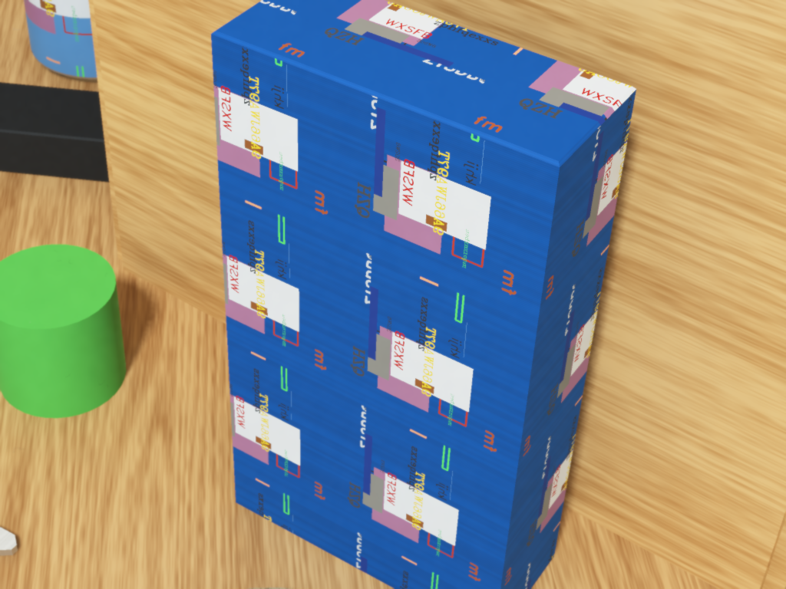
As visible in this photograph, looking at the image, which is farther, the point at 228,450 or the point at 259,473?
the point at 228,450

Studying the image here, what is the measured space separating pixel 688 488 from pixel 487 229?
0.134 meters

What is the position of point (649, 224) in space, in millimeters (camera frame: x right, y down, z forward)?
(68, -19, 369)

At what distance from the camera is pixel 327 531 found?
0.426 meters

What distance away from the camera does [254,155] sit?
35.1cm

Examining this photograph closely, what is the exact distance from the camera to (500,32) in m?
0.366

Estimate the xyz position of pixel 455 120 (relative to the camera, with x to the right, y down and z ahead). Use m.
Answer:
(0.014, -0.039, 0.310)

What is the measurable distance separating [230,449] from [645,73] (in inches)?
7.75

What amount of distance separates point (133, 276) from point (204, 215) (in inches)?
2.34

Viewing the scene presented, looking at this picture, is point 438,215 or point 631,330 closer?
point 438,215

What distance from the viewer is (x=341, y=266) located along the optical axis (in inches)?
14.01

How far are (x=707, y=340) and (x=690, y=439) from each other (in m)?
0.037

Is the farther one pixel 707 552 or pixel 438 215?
pixel 707 552

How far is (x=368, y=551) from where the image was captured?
0.419m

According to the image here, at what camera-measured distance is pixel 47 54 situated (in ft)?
2.051

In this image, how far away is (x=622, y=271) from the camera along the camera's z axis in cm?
38.4

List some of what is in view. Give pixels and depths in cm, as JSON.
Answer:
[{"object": "box", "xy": [409, 282], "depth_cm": 34.5}]

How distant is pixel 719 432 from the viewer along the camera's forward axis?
0.394 m
